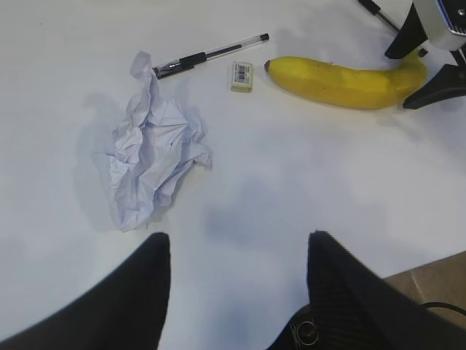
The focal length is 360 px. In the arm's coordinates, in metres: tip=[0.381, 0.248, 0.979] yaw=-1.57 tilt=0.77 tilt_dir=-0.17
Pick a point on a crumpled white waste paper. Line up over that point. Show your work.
Crumpled white waste paper: at (153, 165)
Spot straight below the gripper: (197, 288)
Offset right in the image ≈ -0.044 m
Offset up in the image ≈ 0.093 m
Image right, in the arm's axes = (cos(yaw), sin(yaw)) = (cos(-1.57), sin(-1.57)) = (0.001, -1.000)
Image up, in the arm's axes = (-sin(yaw), cos(yaw)) = (1.000, 0.001)
Move = offset right × image right + offset up × image up = -0.044 × (0.001, -1.000) + 0.093 × (1.000, 0.001) = (0.093, 0.044) m
New position = tip + move = (0.381, 0.248) + (0.093, 0.044) = (0.474, 0.292) m
Length of the move = √(0.093² + 0.044²) = 0.103 m
Lined up already (within 0.02 m)? 0.103 ≥ 0.02, so no
